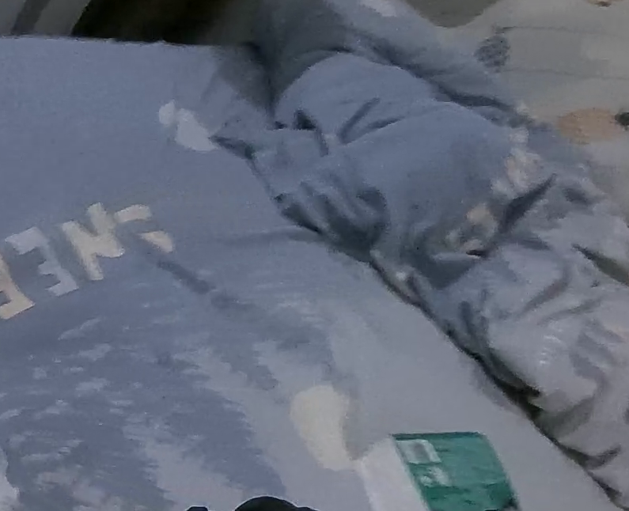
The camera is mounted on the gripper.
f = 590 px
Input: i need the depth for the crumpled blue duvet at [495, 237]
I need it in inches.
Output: 30.4 in
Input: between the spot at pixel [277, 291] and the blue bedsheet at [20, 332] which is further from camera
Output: the spot at pixel [277, 291]
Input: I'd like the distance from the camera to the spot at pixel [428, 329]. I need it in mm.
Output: 685 mm
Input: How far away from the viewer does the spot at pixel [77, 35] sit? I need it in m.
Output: 1.007 m
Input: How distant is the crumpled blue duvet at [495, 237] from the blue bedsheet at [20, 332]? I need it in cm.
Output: 61.7 cm
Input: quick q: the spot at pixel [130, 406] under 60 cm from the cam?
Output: yes
